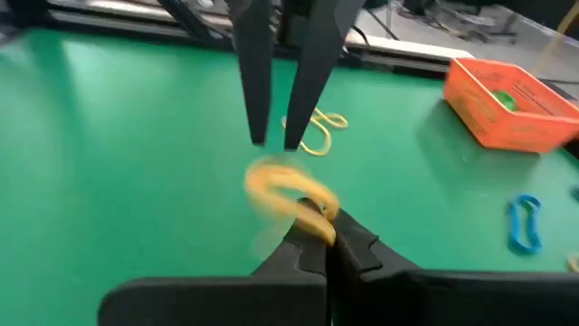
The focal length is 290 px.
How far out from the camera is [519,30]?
14.274 feet

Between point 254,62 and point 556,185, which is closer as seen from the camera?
point 254,62

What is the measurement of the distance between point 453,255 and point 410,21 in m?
4.424

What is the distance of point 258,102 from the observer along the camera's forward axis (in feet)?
0.302

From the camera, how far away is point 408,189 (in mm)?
280

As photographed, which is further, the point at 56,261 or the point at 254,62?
the point at 56,261

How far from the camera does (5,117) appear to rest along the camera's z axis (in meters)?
0.261

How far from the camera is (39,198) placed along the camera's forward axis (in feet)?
0.680

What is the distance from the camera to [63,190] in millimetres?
216

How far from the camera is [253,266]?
7.76 inches

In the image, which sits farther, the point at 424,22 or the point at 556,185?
the point at 424,22

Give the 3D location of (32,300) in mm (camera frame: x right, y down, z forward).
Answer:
(-145, 75, 161)

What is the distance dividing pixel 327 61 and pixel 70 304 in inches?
7.43

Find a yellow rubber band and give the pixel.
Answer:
[289, 192]

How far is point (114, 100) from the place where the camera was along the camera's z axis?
305 mm

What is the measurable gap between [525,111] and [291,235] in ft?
1.527

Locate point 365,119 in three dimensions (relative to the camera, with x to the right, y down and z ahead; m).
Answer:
(0.088, -0.055, 0.361)

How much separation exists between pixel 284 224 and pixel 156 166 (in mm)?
120
